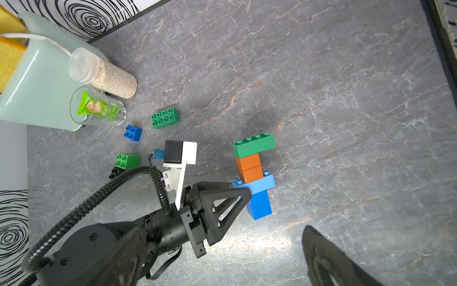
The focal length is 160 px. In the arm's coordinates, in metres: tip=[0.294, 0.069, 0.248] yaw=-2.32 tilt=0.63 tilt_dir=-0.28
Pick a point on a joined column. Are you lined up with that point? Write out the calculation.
Joined column: at (254, 173)
Spot straight below the gripper: (262, 181)
Gap right in the picture ≈ -0.005 m
Gap up in the picture ≈ 0.020 m
Picture right, in the arm's axes = (cos(yaw), sin(yaw)) = (cos(-2.32), sin(-2.32)) = (-0.681, -0.732)
Picture up, in the arm's axes = (-sin(yaw), cos(yaw)) = (0.732, -0.681)
Move = gap right × picture right + gap up × picture up = -0.005 × (-0.681, -0.732) + 0.020 × (0.732, -0.681) = (0.018, -0.010) m
Target = tip + move = (0.294, 0.069) + (0.018, -0.010) = (0.312, 0.059) m
Distance to move = √(0.018² + (-0.010)²) = 0.021 m
Lined up (within 0.02 m)? 0.021 ≥ 0.02, so no
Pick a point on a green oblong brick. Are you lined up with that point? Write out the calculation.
Green oblong brick: at (254, 147)
Spot straight below the gripper: (262, 181)
Gap right in the picture ≈ -0.004 m
Gap up in the picture ≈ 0.059 m
Picture right, in the arm's axes = (cos(yaw), sin(yaw)) = (cos(-2.32), sin(-2.32)) = (-0.681, -0.732)
Picture up, in the arm's axes = (-sin(yaw), cos(yaw)) = (0.732, -0.681)
Move = gap right × picture right + gap up × picture up = -0.004 × (-0.681, -0.732) + 0.059 × (0.732, -0.681) = (0.046, -0.037) m
Target = tip + move = (0.294, 0.069) + (0.046, -0.037) = (0.340, 0.032) m
Distance to move = √(0.046² + (-0.037)²) = 0.059 m
Lined up (within 0.02 m)? 0.059 ≥ 0.02, so no
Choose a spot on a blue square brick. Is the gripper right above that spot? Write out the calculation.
Blue square brick: at (260, 205)
Spot straight below the gripper: (262, 181)
Gap right in the picture ≈ 0.003 m
Gap up in the picture ≈ -0.028 m
Picture right, in the arm's axes = (cos(yaw), sin(yaw)) = (cos(-2.32), sin(-2.32)) = (-0.681, -0.732)
Picture up, in the arm's axes = (-sin(yaw), cos(yaw)) = (0.732, -0.681)
Move = gap right × picture right + gap up × picture up = 0.003 × (-0.681, -0.732) + (-0.028) × (0.732, -0.681) = (-0.023, 0.017) m
Target = tip + move = (0.294, 0.069) + (-0.023, 0.017) = (0.271, 0.086) m
Distance to move = √((-0.023)² + 0.017²) = 0.029 m
Lined up (within 0.02 m)? 0.029 ≥ 0.02, so no
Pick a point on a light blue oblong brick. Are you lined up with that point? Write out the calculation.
Light blue oblong brick: at (263, 184)
Spot straight below the gripper: (262, 181)
Gap right in the picture ≈ 0.009 m
Gap up in the picture ≈ 0.004 m
Picture right, in the arm's axes = (cos(yaw), sin(yaw)) = (cos(-2.32), sin(-2.32)) = (-0.681, -0.732)
Picture up, in the arm's axes = (-sin(yaw), cos(yaw)) = (0.732, -0.681)
Move = gap right × picture right + gap up × picture up = 0.009 × (-0.681, -0.732) + 0.004 × (0.732, -0.681) = (-0.003, -0.009) m
Target = tip + move = (0.294, 0.069) + (-0.003, -0.009) = (0.291, 0.060) m
Distance to move = √((-0.003)² + (-0.009)²) = 0.009 m
Lined up (within 0.02 m)? 0.009 < 0.02, so yes
